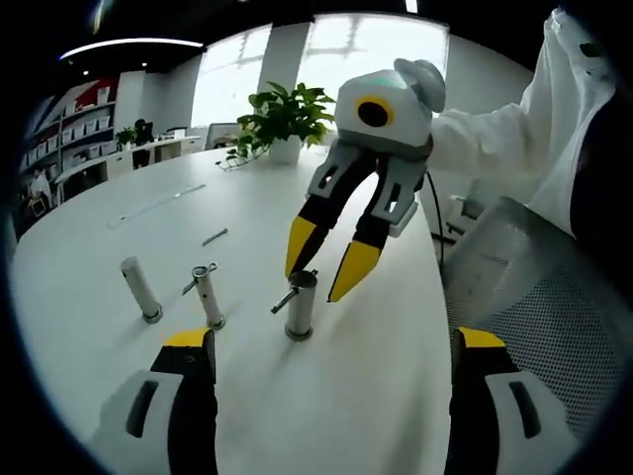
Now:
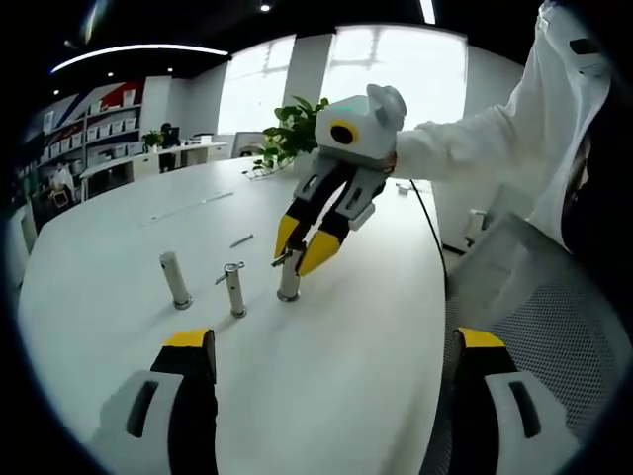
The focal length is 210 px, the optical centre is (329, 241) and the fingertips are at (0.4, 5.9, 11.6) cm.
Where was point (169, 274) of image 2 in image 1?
[133, 284]
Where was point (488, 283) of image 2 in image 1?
[481, 273]
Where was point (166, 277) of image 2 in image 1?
[130, 287]
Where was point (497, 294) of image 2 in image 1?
[493, 285]
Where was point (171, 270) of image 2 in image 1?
[134, 278]
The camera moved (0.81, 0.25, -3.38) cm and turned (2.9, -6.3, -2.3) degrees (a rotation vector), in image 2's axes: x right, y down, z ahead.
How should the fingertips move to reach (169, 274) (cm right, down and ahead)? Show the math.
Same point in image 1: (133, 284)
Lens distortion: too large to triangulate
Estimated depth ≈ 16.7 cm
Right of the camera ≈ -16.5 cm
Down from the camera ≈ 3.4 cm
From the fingertips = (right, down, depth) - fingertips = (-16.5, 3.4, 16.7) - (0.4, 5.9, 11.6) = (-16.9, -2.5, 5.1) cm
Between the fingers? no
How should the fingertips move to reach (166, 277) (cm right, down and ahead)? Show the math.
Same point in image 1: (130, 287)
Lens distortion: too large to triangulate
Estimated depth ≈ 16.9 cm
Right of the camera ≈ -17.3 cm
Down from the camera ≈ 3.8 cm
From the fingertips = (right, down, depth) - fingertips = (-17.3, 3.8, 16.9) - (0.4, 5.9, 11.6) = (-17.7, -2.1, 5.3) cm
Between the fingers? no
